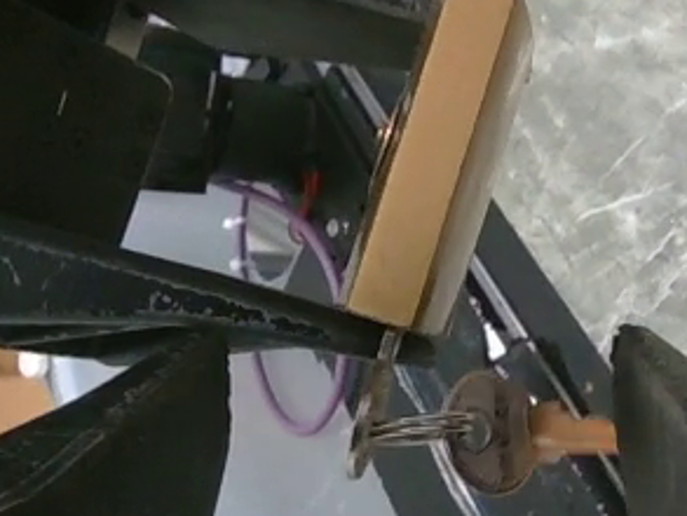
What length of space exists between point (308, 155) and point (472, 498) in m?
0.233

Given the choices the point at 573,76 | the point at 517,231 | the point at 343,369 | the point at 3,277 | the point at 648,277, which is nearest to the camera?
the point at 3,277

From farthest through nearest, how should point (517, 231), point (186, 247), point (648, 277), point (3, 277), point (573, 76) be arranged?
point (186, 247) → point (517, 231) → point (573, 76) → point (648, 277) → point (3, 277)

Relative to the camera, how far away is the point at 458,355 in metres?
0.452

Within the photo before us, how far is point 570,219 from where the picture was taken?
0.395 metres

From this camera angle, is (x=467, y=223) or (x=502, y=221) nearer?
(x=467, y=223)

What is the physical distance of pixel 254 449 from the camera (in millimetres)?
629

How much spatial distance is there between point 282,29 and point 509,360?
29.3 centimetres

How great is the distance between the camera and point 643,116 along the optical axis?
0.363m

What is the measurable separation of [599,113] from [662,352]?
282mm

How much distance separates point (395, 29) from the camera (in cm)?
14.1

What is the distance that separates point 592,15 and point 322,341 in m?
0.298

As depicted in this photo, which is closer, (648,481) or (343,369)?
(648,481)

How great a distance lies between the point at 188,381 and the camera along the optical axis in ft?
0.411

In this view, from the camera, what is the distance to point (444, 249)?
11.1 centimetres

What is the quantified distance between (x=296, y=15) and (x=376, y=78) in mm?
399

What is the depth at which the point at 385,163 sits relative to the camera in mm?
121

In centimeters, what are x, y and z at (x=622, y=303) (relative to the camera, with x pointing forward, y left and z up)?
(36.7, -11.4, -1.9)

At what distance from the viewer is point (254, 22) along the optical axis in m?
0.160

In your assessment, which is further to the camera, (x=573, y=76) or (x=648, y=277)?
(x=573, y=76)

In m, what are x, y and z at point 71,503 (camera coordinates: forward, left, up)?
(0.090, 0.025, -0.023)

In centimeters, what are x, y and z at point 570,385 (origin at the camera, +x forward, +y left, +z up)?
(39.3, -9.9, -5.5)

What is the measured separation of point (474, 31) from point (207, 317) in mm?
58
